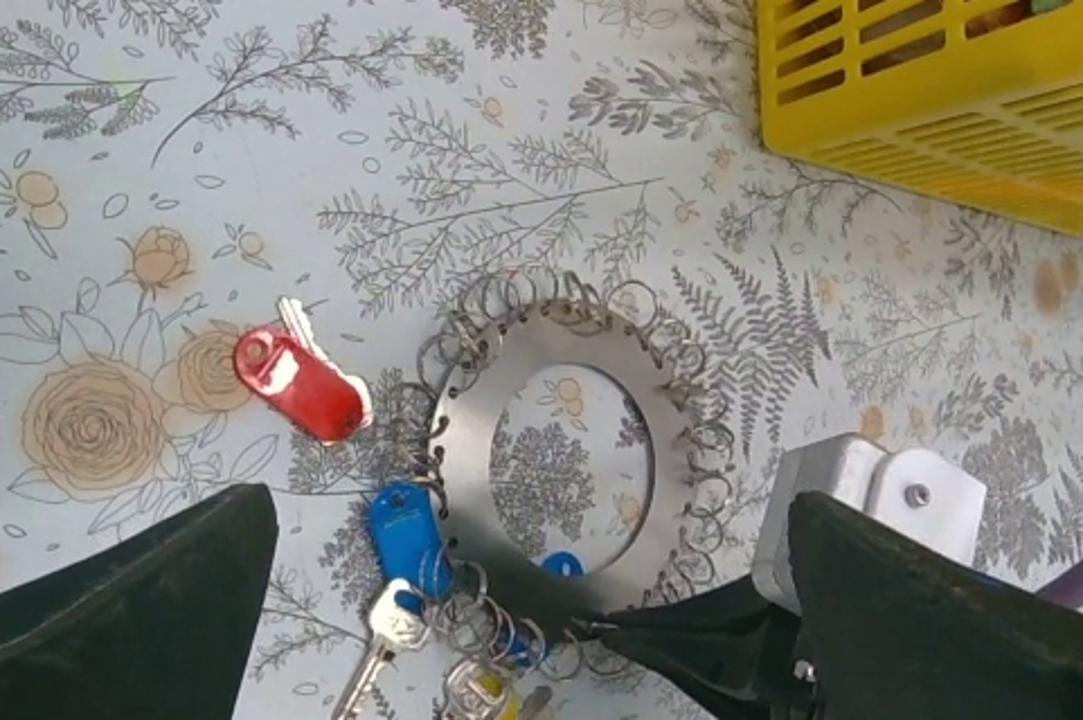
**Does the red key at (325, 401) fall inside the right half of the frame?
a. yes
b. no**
b

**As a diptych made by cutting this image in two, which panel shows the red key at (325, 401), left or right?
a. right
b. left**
b

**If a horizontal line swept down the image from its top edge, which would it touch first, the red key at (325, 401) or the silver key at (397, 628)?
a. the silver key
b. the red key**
b

